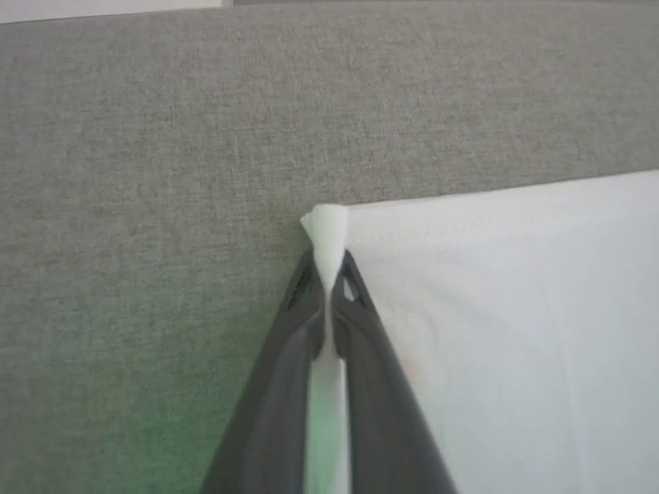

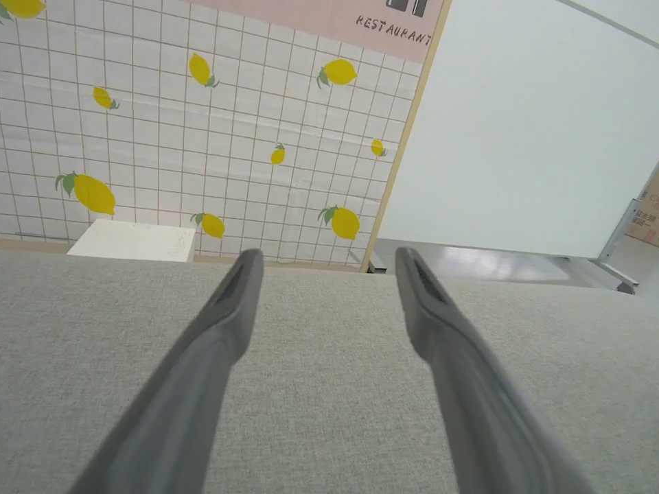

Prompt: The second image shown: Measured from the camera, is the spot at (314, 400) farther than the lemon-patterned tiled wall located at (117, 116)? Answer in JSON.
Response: {"answer": false}

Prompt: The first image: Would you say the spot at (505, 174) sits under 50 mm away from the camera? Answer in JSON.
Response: {"answer": false}

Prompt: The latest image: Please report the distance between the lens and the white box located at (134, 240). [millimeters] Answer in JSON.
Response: {"answer_mm": 698}

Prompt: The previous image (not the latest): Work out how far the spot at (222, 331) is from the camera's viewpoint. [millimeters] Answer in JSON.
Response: {"answer_mm": 94}

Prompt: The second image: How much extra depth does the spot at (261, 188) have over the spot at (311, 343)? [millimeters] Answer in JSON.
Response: {"answer_mm": 519}

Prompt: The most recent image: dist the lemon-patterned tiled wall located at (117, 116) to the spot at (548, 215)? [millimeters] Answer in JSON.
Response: {"answer_mm": 1394}

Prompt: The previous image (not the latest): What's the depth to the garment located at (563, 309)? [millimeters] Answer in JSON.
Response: {"answer_mm": 112}

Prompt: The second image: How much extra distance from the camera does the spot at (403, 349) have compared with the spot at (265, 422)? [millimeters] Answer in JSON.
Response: {"answer_mm": 83}

